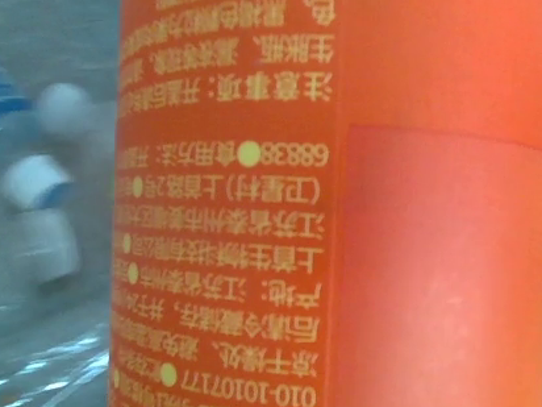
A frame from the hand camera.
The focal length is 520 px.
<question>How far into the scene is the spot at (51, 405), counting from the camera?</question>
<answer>28.9cm</answer>
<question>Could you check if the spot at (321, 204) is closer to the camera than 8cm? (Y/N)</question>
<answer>Y</answer>
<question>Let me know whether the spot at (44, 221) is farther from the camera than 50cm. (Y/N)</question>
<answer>N</answer>
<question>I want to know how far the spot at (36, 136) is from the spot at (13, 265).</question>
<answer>8.5cm</answer>
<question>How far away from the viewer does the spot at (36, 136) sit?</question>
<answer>32.1cm</answer>
